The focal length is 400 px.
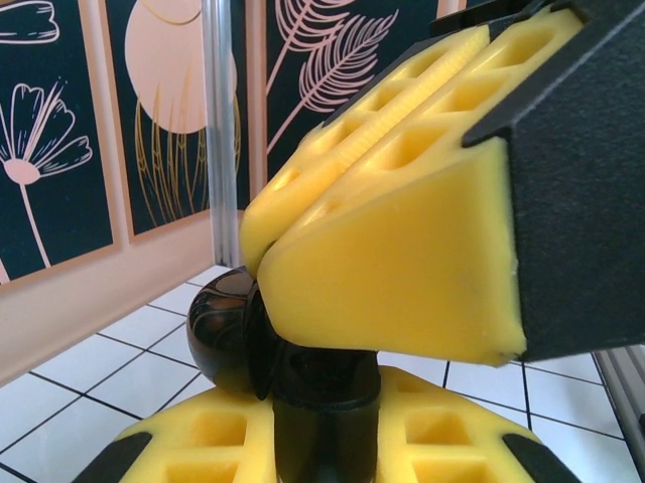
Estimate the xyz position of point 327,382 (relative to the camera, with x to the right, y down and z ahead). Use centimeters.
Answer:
(0.1, 2.5, 7.1)

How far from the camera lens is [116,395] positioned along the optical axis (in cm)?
47.8

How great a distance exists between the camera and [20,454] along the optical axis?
0.397 metres

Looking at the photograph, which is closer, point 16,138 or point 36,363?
point 16,138

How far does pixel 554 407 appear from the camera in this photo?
1.604 feet

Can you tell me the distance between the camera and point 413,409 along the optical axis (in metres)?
0.071

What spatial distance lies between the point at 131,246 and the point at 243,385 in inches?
26.89

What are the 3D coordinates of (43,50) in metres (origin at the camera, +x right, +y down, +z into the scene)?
(-0.349, -0.244, 0.498)

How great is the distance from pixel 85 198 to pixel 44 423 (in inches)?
12.13

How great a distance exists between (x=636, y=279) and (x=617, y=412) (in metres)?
0.570

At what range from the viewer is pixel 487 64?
64 mm

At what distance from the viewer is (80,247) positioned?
0.589 metres

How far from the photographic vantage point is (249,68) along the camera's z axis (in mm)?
772

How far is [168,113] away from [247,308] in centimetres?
72.8

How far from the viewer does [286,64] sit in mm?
742

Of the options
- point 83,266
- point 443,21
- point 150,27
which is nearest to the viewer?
point 443,21

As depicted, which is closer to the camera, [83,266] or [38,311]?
[38,311]

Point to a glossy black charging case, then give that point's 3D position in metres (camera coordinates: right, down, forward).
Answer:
(230,333), at (-0.016, 0.016, 0.069)
